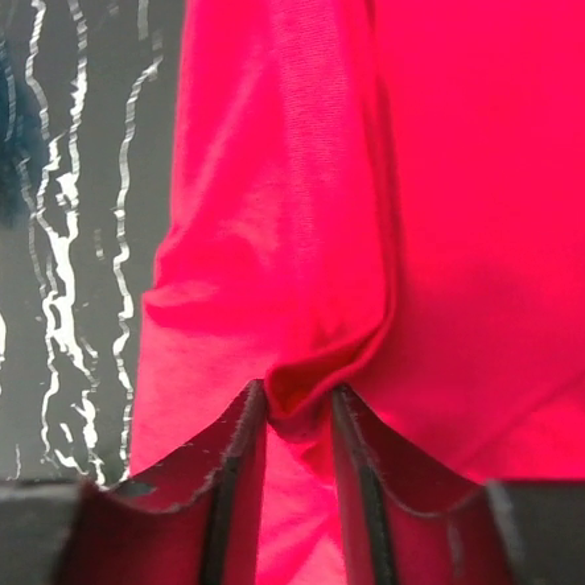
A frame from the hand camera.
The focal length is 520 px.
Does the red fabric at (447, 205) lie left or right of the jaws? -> right
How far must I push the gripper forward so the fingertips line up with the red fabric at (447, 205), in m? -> 0.021 m
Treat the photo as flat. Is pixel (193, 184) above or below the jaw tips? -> above
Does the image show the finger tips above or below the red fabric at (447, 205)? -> below
